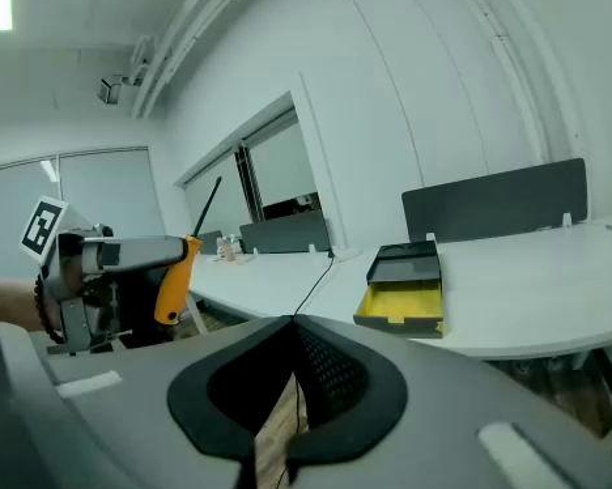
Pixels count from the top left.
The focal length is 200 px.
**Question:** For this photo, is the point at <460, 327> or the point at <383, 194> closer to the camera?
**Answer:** The point at <460, 327>.

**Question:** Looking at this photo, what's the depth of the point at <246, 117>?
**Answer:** 126.5 centimetres.

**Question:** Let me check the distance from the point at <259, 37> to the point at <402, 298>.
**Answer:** 183.5 centimetres.

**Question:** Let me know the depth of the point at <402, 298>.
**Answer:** 52.0 centimetres.

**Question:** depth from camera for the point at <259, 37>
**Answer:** 97.4 centimetres.

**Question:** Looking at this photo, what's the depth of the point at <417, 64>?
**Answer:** 63.6 centimetres.

